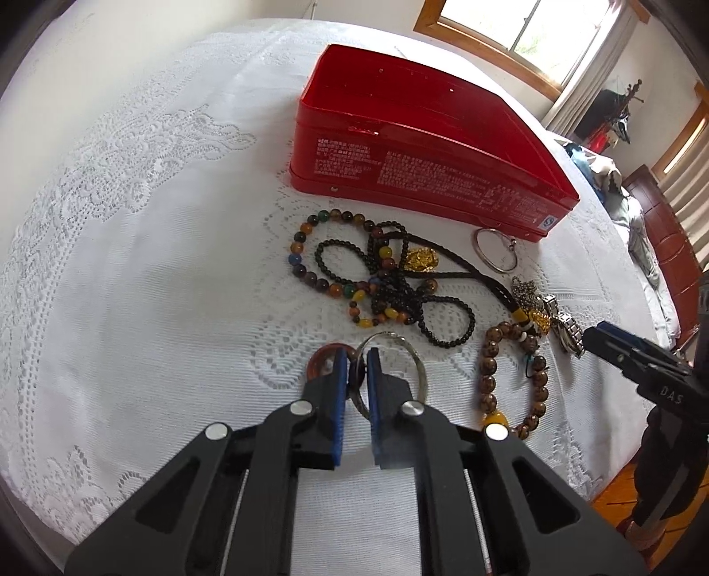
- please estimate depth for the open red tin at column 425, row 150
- 6.0 inches
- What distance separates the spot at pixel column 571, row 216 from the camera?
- 11.4 inches
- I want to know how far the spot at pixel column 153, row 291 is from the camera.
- 5.1 inches
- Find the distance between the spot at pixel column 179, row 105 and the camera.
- 8.8 inches
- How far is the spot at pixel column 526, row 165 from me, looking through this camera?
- 9.8 inches
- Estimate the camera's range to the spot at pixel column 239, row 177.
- 7.2 inches
